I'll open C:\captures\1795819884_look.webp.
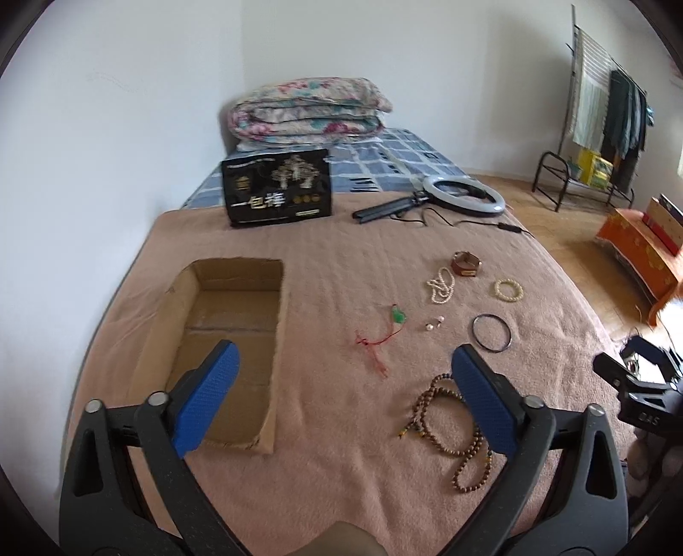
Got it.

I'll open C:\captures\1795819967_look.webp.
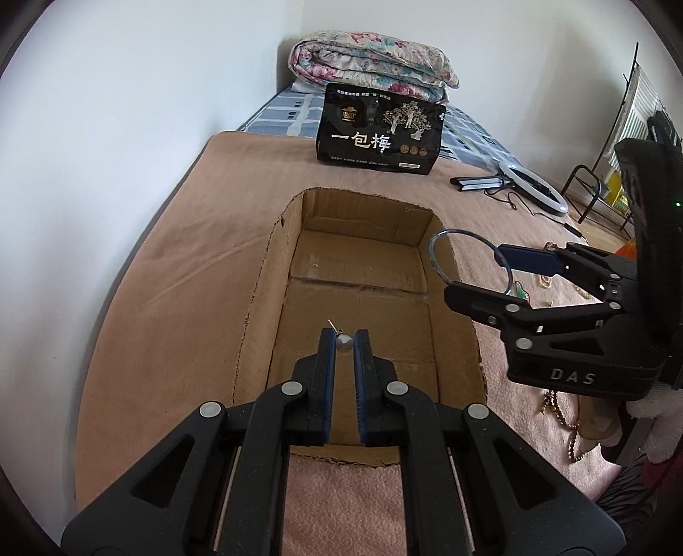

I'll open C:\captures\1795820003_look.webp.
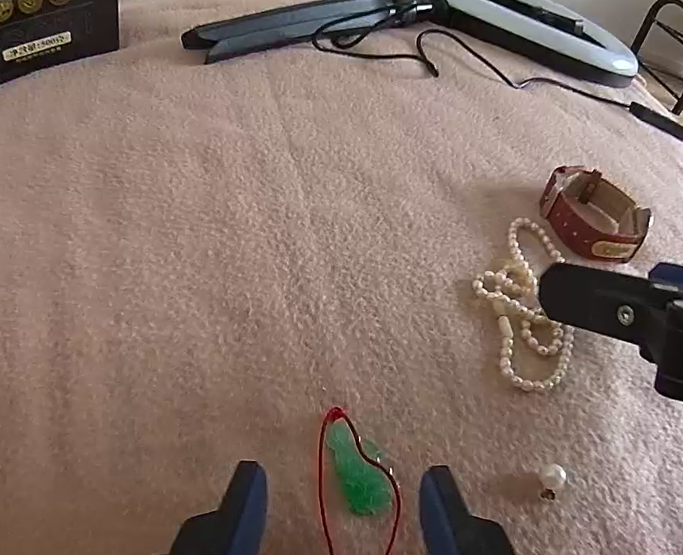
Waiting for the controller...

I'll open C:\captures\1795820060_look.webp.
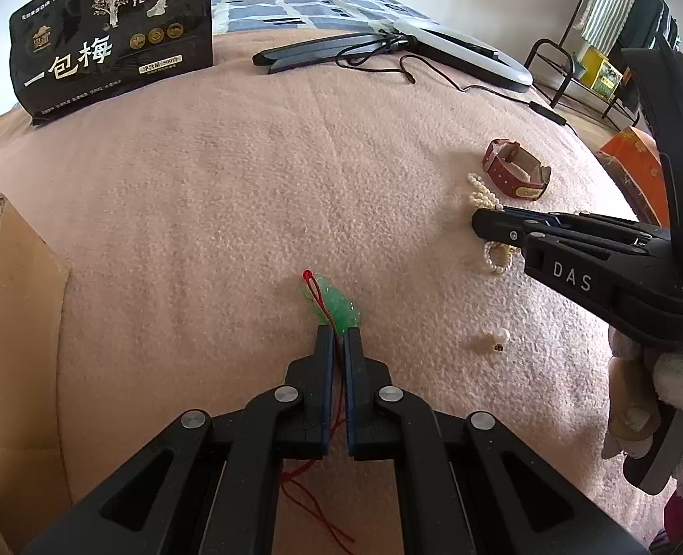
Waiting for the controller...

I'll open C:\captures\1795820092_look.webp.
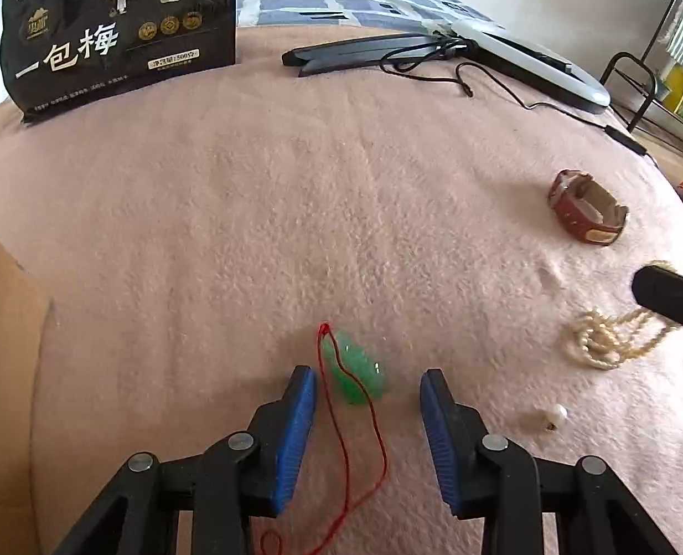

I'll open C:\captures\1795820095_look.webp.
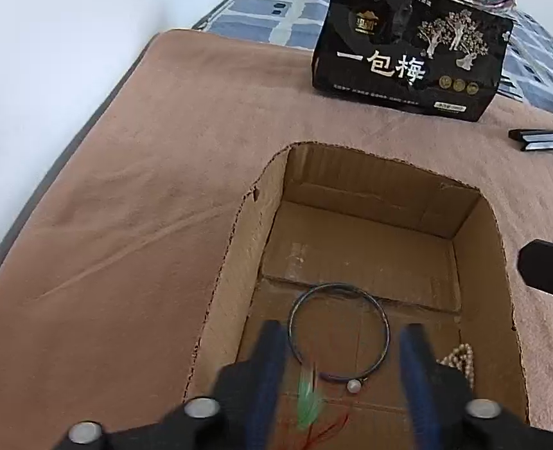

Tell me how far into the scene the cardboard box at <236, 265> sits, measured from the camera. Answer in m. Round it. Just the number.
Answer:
0.24
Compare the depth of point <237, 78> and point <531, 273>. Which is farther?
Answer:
point <237, 78>
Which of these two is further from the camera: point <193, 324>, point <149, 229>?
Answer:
point <149, 229>
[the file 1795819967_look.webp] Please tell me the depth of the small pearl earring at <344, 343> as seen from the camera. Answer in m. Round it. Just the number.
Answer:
0.14
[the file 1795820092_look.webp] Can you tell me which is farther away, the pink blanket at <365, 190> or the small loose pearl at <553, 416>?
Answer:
pink blanket
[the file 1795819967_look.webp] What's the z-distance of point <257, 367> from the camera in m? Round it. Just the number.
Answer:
0.18
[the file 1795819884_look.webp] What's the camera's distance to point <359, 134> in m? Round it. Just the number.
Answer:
1.12
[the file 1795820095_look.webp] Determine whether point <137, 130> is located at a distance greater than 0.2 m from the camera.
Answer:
Yes
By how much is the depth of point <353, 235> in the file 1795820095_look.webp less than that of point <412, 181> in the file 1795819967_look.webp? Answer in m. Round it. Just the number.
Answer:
0.16
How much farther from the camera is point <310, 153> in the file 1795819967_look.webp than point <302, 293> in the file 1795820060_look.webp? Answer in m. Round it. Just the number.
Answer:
0.35
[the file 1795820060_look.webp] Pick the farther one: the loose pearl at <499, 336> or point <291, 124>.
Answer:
point <291, 124>
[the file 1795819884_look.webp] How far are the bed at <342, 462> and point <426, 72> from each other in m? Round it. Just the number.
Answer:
1.88
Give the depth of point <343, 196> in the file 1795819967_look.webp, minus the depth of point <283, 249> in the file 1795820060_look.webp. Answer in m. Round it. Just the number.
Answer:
0.15
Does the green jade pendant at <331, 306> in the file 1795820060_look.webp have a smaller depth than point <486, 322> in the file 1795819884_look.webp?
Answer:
Yes
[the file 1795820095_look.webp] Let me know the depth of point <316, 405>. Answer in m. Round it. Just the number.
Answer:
0.22
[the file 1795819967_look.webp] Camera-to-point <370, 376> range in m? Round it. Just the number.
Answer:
0.09
